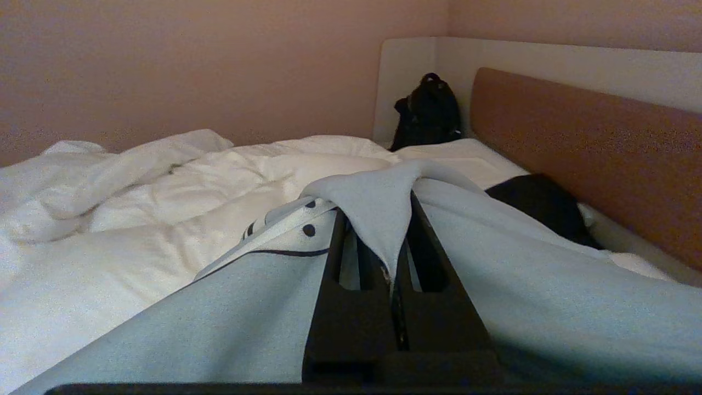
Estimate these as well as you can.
| the brown headboard at pixel (592, 147) or the black bag at pixel (429, 113) nearer camera | the brown headboard |
| Euclidean the black bag at pixel (429, 113)–the brown headboard at pixel (592, 147) | 0.85 m |
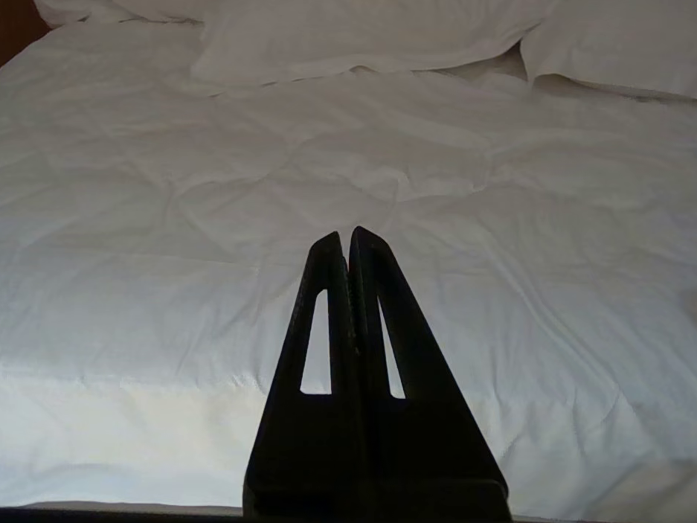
| the spot at (681, 143) or the bed at pixel (86, 254) nearer camera | the bed at pixel (86, 254) |
| Euclidean the bed at pixel (86, 254)–the spot at (681, 143) | 0.86 m |
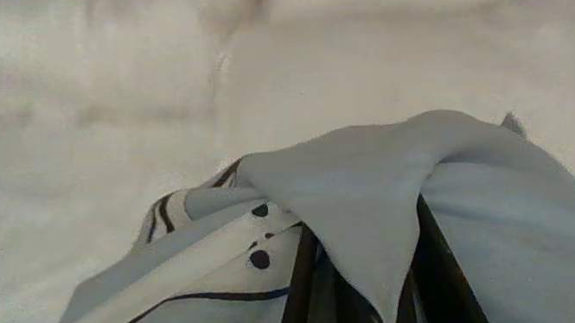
| the spot at (549, 42) or the spot at (11, 186) nearer camera | the spot at (549, 42) |
| Euclidean the spot at (11, 186)–the spot at (549, 42) | 0.80 m |
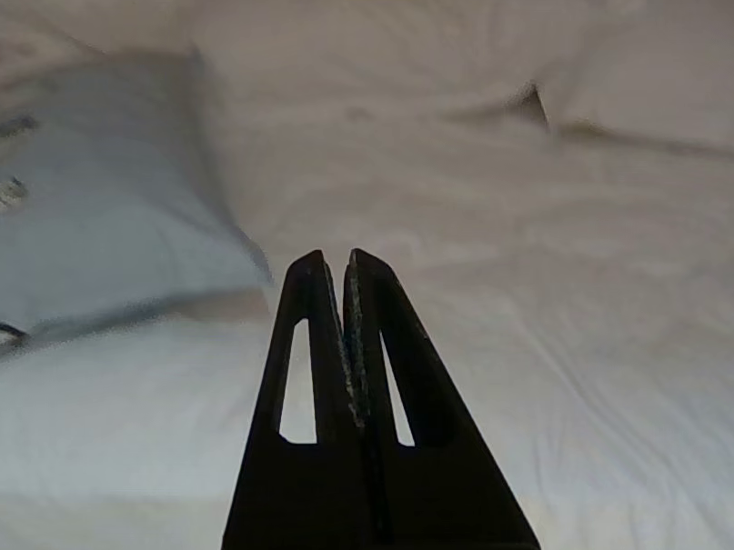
| the spot at (558, 374) or the spot at (131, 525) nearer camera | the spot at (131, 525) |
| Euclidean the spot at (131, 525)–the spot at (270, 87) | 0.71 m |
